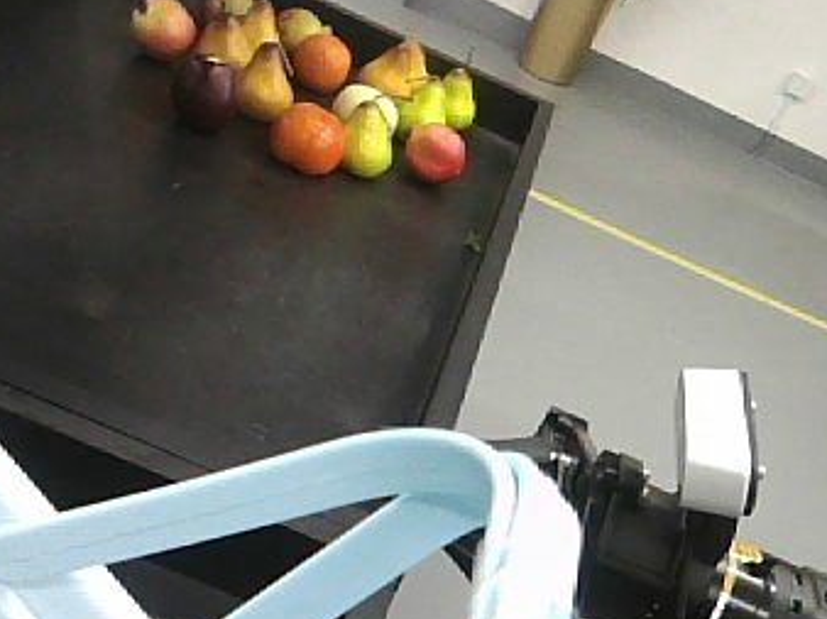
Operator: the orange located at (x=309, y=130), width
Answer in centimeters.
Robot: About 8.6 cm across.
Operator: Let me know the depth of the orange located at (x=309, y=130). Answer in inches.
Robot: I'd say 55.9 in.
